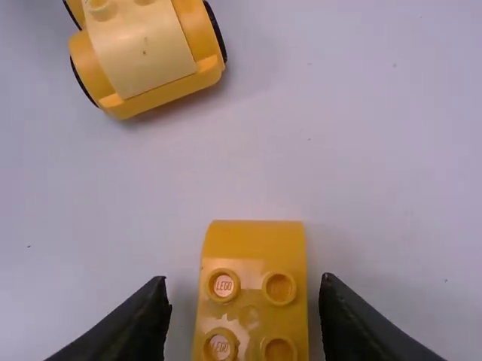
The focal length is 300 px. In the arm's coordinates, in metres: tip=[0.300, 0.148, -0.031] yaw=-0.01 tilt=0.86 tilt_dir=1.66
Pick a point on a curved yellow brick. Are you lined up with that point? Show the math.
Curved yellow brick: at (252, 259)
Going straight down, the gripper lands at: (244, 292)
Gap right in the image: about 0.004 m
Gap up in the image: about 0.008 m
Image right, in the arm's axes = (cos(yaw), sin(yaw)) = (cos(-0.01), sin(-0.01)) = (1.000, -0.010)
Image up, in the arm's axes = (-sin(yaw), cos(yaw)) = (0.010, 1.000)
Move = gap right * image right + gap up * image up = 0.004 * (1.000, -0.010) + 0.008 * (0.010, 1.000) = (0.004, 0.008) m
Goal = tip + move = (0.300, 0.148) + (0.004, 0.008) = (0.304, 0.156) m
Distance to move = sqrt(0.004^2 + 0.008^2) = 0.009 m
Lined up (within 0.02 m)? 0.009 < 0.02, so yes
